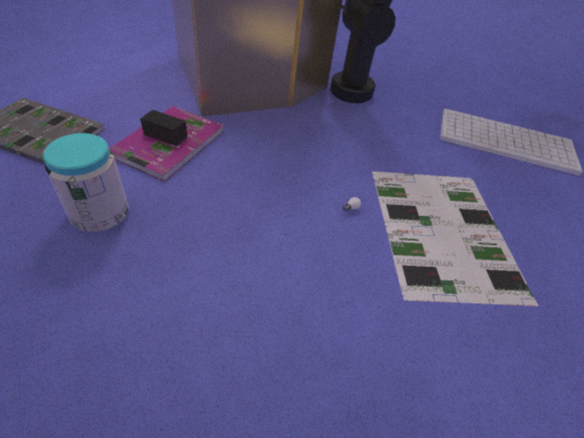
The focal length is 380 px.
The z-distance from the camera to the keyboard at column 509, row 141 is 33.9 inches.
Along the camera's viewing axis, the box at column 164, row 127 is 27.9 inches out.
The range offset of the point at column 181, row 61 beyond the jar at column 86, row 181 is 18.6 inches.
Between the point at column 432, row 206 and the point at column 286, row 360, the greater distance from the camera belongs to the point at column 432, row 206.
